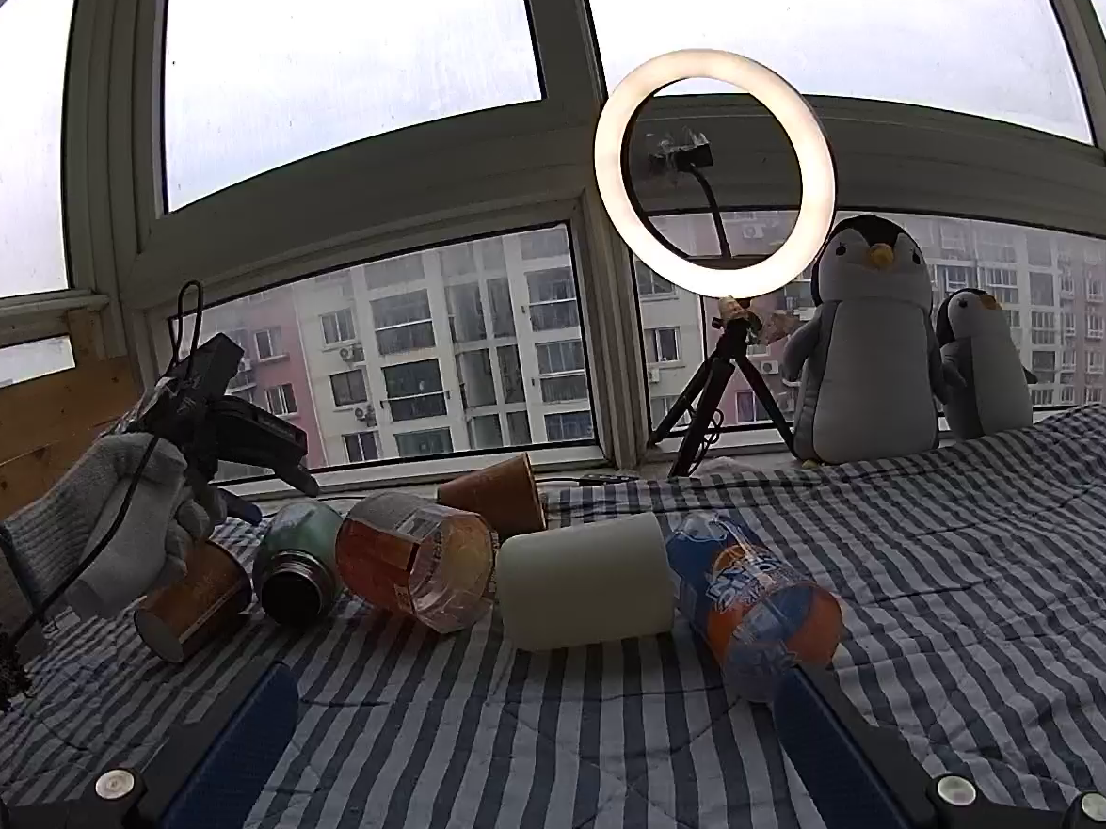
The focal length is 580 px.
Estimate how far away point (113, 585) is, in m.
0.289
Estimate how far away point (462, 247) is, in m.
0.701
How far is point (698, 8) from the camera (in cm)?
53.5
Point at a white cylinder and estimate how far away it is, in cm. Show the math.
Location: (585, 583)
Edges: (497, 599), (667, 570)
Apparent size = sqrt((667 - 497)**2 + (599 - 570)**2) = 172 px
Actual size ~ 9.9 cm
Depth = focal length * actual size / apparent size = 580 * 9.9 / 172 = 33.4 cm
